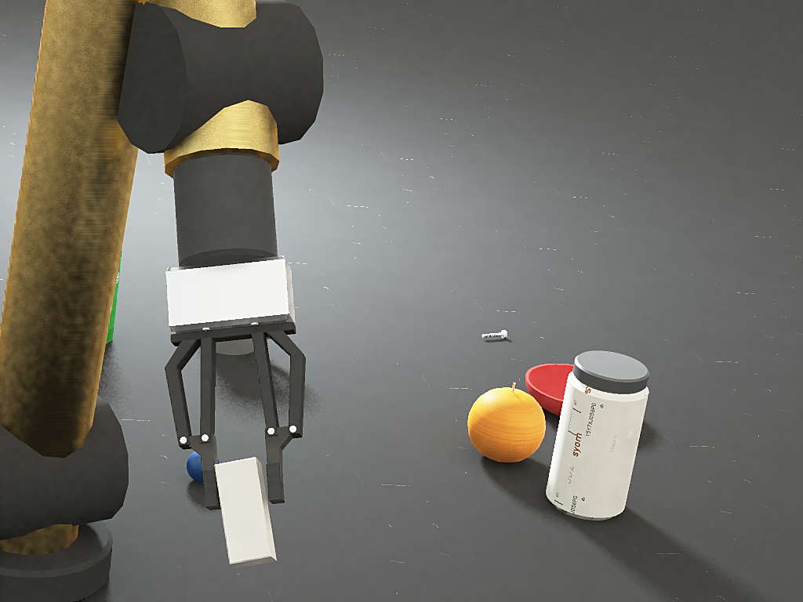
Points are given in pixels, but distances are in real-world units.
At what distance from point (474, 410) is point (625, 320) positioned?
0.497m

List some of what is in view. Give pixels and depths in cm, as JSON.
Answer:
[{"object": "jar", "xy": [597, 435], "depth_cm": 181.3}]

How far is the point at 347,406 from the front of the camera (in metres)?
2.014

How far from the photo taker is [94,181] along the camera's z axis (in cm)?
143.2

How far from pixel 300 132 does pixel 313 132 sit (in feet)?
4.977

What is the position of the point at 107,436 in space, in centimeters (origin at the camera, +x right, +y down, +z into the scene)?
(-23.5, 10.9, 156.6)

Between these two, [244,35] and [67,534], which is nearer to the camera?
[244,35]

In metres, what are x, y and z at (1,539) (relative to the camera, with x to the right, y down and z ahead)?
(-0.315, 0.188, 1.542)

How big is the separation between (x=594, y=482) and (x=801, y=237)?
1083 millimetres

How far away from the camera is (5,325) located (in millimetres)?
1501

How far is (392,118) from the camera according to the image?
307.9 centimetres

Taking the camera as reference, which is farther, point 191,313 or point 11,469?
point 11,469

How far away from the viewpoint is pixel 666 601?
172.1 centimetres

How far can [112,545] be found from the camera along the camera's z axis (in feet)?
5.293

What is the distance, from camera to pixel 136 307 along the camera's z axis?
7.156 feet

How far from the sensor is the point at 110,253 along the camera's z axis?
1475 mm

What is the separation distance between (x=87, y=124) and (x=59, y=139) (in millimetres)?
24

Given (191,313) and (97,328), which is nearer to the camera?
(191,313)
